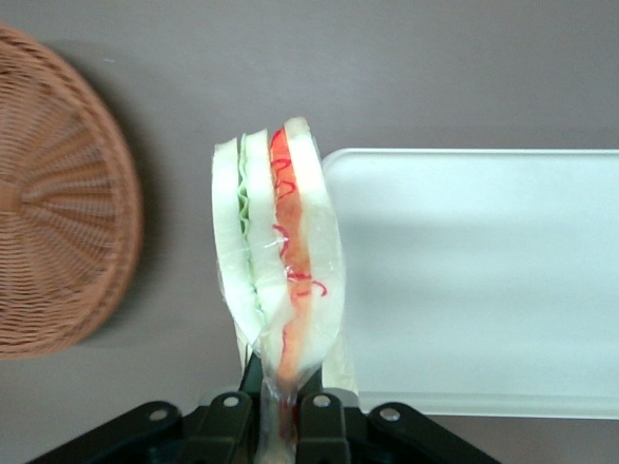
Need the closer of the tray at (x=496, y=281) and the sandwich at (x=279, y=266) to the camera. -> Closer: the sandwich
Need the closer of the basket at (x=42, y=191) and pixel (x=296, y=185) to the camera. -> Closer: pixel (x=296, y=185)
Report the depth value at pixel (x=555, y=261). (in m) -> It's 0.377 m away.
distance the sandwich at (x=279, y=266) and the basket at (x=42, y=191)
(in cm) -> My estimate is 33.3 cm.
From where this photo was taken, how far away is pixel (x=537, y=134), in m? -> 0.357 m from the camera.
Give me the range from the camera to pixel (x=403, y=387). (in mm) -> I'd say 415 mm.
